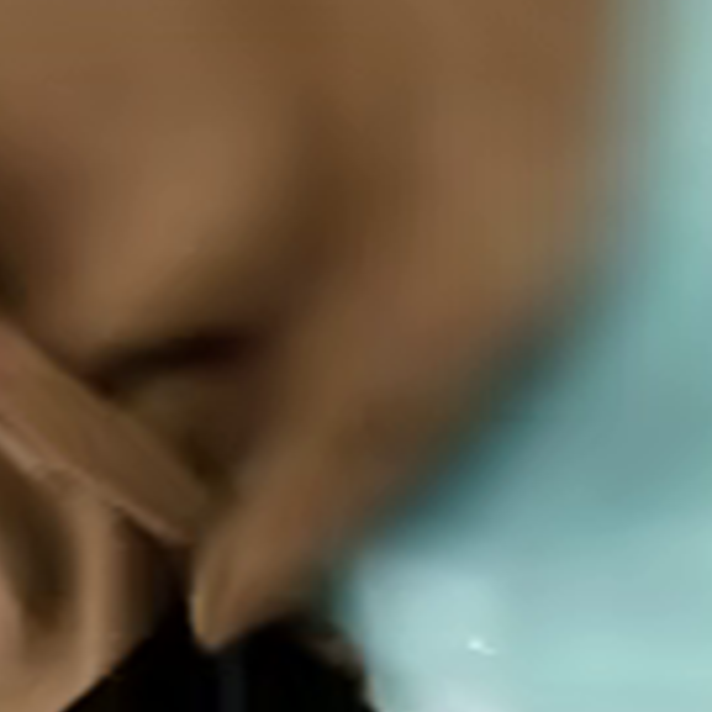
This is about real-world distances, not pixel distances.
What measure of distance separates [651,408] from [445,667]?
0.181ft

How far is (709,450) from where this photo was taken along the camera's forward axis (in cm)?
14.5

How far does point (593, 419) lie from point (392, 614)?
0.047 m

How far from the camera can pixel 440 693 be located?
0.593 feet

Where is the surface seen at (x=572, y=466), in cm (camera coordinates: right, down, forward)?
(2.6, 1.4, 15.3)

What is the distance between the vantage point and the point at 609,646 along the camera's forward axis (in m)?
0.165

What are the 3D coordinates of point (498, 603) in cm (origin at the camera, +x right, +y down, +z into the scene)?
(1.9, 3.4, 16.8)

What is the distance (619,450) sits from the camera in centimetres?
15.0

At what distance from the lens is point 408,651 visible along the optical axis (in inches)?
7.04

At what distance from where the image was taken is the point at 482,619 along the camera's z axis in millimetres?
171

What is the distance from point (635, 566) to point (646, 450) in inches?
0.69

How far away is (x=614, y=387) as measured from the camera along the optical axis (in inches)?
5.73

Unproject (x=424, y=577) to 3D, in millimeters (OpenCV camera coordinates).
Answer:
(10, 31, 171)

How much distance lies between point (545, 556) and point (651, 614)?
1.5 cm

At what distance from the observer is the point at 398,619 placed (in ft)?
0.580

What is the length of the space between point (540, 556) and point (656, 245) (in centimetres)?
4.7

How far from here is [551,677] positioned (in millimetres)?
171
